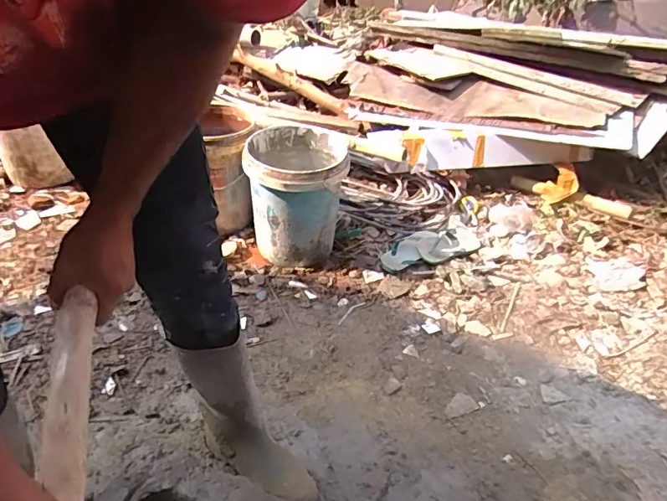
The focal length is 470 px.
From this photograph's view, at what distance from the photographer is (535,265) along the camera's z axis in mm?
1570

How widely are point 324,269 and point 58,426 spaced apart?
3.590 ft

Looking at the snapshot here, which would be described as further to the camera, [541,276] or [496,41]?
[496,41]

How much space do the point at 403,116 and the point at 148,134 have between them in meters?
1.585

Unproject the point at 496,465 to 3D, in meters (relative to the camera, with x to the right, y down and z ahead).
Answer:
(0.349, 0.459, 1.007)

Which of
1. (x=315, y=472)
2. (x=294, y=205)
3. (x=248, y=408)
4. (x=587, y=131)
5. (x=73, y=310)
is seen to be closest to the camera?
(x=73, y=310)

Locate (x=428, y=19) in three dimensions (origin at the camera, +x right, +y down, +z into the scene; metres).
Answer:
(0.463, -1.128, 2.303)

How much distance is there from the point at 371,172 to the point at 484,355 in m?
0.940

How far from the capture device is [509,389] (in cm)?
118.4

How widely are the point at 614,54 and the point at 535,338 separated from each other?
1315 mm

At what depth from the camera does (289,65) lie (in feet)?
8.151

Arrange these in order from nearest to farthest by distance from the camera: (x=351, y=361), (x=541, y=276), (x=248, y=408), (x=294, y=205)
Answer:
(x=248, y=408)
(x=351, y=361)
(x=294, y=205)
(x=541, y=276)

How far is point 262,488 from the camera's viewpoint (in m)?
0.796

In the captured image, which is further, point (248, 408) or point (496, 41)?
point (496, 41)

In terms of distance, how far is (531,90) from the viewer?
1925 mm

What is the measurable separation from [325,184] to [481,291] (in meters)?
0.582

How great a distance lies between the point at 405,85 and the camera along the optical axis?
2148 mm

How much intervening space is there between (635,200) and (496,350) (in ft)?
3.471

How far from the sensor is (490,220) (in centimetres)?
175.7

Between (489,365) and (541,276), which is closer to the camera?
(489,365)

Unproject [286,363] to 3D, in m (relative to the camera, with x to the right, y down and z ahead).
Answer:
(-0.118, 0.284, 1.189)

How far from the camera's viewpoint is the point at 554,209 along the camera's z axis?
183.4cm

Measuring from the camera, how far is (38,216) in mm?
1679
